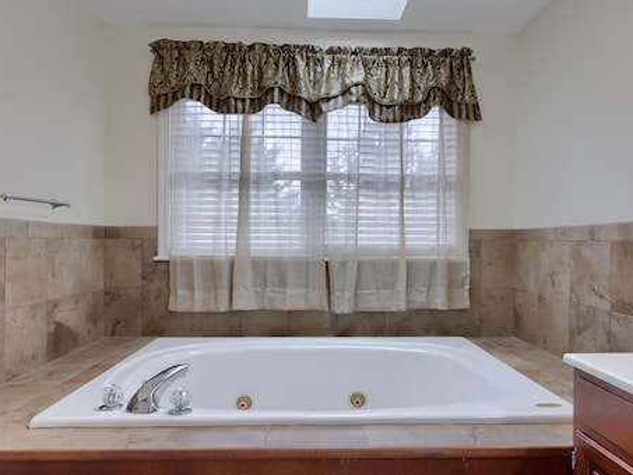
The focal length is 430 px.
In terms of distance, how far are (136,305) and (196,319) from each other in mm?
328

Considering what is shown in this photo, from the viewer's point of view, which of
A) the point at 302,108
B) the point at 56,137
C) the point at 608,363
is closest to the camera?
the point at 608,363

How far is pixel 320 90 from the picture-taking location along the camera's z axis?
229 cm

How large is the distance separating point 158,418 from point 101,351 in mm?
1014

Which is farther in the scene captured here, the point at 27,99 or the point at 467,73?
the point at 467,73

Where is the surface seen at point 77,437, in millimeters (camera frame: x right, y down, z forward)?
(-630, 530, 1151)

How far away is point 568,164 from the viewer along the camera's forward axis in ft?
6.30

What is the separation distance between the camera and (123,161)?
2362 mm

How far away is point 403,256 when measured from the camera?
7.48 feet

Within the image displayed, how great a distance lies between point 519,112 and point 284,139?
1285mm

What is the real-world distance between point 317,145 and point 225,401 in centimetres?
136

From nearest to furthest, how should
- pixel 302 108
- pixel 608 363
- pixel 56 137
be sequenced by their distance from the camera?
pixel 608 363, pixel 56 137, pixel 302 108

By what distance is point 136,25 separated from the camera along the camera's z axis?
7.72 ft

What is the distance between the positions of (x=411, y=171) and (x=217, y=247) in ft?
3.65

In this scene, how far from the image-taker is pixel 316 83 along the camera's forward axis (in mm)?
2293

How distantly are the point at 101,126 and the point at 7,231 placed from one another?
2.91 feet

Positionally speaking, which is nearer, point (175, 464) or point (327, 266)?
point (175, 464)

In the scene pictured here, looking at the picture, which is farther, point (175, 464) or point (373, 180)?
point (373, 180)

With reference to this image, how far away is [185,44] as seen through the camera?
2.31 metres

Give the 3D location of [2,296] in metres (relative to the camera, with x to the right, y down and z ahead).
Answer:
(-1.14, 0.22, 1.60)

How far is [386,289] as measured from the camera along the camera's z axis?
231 centimetres

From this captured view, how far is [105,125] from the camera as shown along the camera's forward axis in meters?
2.35

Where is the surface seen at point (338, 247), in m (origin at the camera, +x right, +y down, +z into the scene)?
(0.12, 0.06, 2.28)
